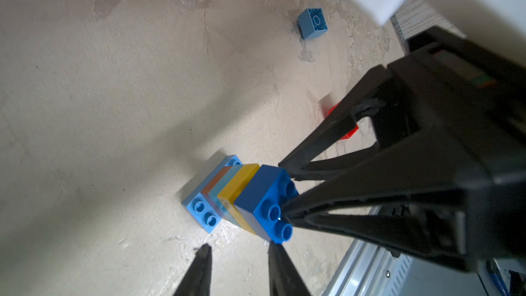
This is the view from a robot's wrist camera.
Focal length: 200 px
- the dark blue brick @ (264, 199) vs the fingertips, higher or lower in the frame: higher
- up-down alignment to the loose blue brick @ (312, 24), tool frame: 9.7 cm up
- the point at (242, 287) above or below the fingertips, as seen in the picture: below
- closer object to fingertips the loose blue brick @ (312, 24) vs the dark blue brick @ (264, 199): the dark blue brick
